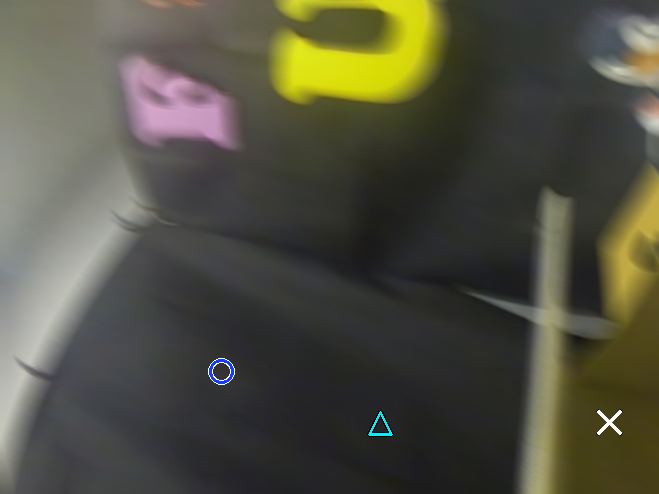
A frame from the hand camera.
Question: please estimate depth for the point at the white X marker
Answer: About 13.0 inches.

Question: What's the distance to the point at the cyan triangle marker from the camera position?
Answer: About 37.2 inches.

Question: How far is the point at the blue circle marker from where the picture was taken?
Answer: About 43.1 inches.

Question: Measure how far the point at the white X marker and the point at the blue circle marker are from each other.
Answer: About 36.6 inches.

